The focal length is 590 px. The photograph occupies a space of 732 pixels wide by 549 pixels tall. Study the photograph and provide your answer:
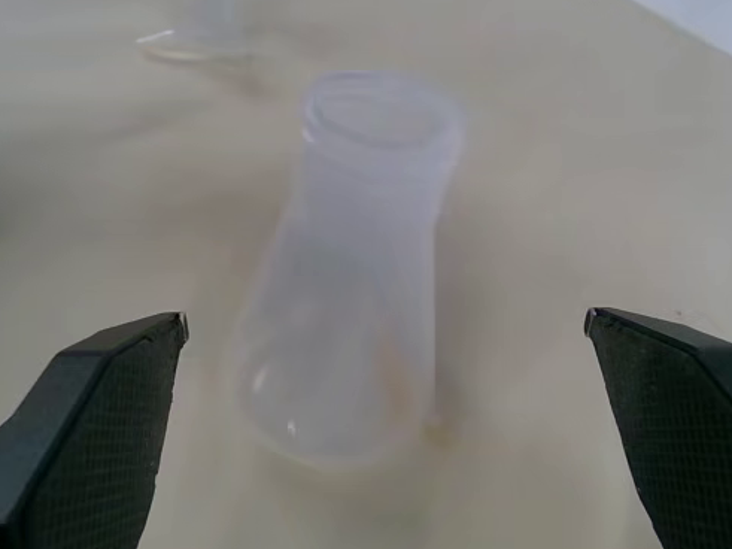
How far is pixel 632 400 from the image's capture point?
8.7cm

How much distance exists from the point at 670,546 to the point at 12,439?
0.080m

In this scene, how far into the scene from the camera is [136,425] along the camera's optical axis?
0.078 metres

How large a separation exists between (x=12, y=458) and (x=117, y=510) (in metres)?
0.018

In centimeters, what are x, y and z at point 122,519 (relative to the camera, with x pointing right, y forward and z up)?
(-3.1, 7.3, -3.1)

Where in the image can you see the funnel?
(200, 33)

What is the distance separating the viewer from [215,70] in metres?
0.378

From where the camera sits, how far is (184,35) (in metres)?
0.407

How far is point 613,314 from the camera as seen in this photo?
0.094 meters

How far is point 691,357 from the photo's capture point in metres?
0.072

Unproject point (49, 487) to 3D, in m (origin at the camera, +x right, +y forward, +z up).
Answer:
(-0.031, 0.057, -0.021)

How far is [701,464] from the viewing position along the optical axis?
0.069 m

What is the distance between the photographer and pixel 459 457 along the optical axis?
19.4 centimetres

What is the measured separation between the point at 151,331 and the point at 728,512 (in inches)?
3.05
